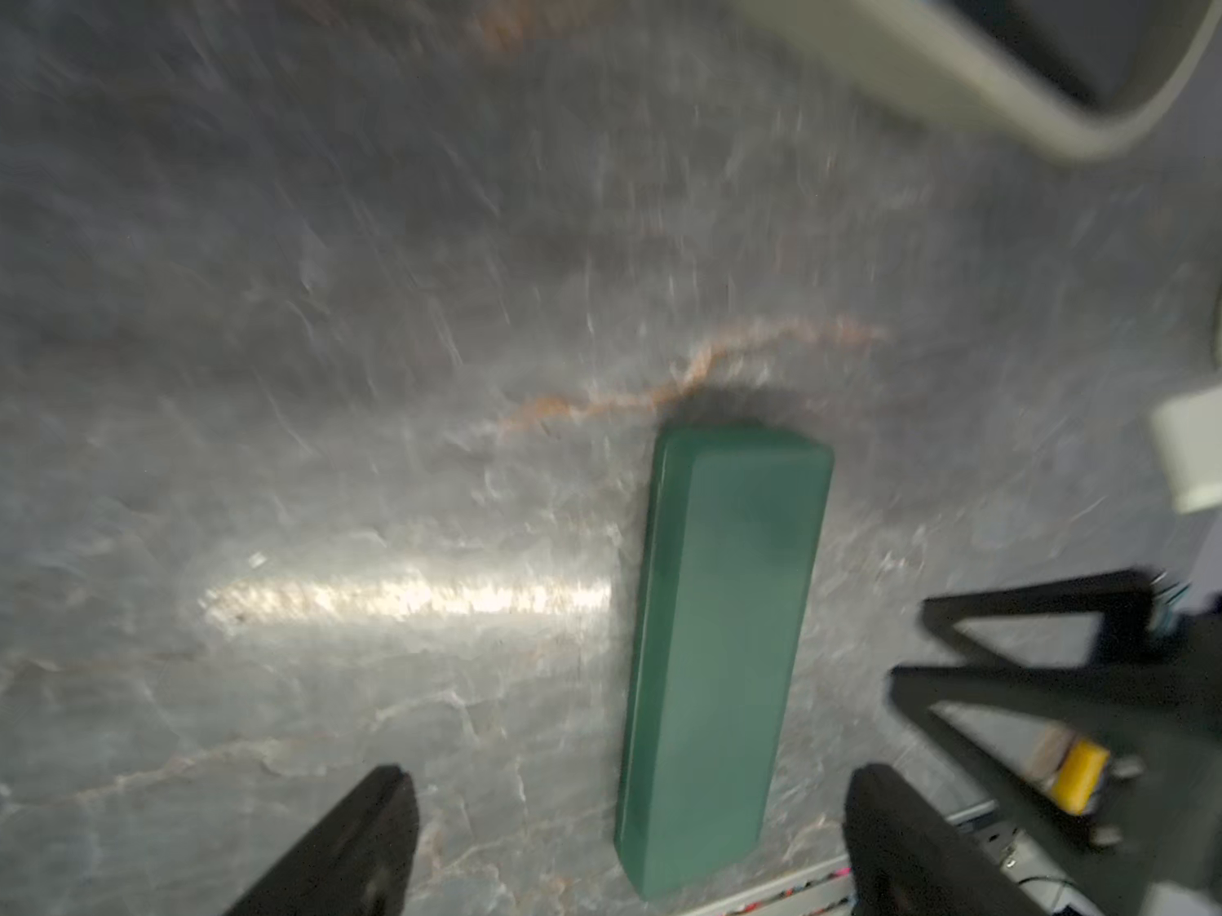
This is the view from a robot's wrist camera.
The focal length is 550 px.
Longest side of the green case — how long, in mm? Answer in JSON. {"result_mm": 199}
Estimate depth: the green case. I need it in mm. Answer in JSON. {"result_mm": 204}
